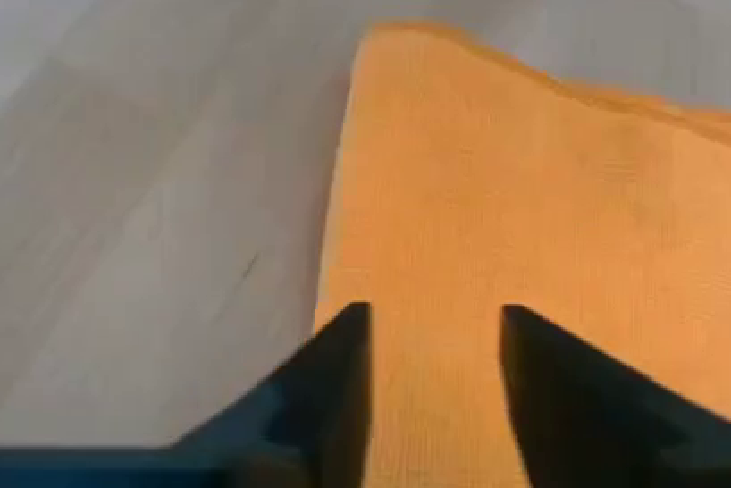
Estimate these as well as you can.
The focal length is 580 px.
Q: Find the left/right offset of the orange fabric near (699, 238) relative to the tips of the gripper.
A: 0.100 m to the right.
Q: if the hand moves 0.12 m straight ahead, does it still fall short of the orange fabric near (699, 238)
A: No.
